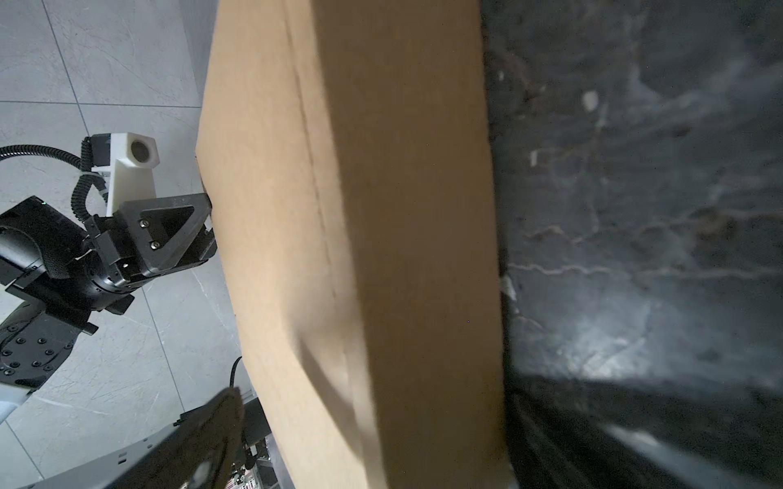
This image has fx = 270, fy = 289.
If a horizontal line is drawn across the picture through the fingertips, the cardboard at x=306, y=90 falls above it.
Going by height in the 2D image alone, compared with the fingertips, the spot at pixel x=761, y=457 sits lower.
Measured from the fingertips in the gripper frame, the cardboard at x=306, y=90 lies 0.6 inches left, 3.5 inches up and 0.0 inches back.
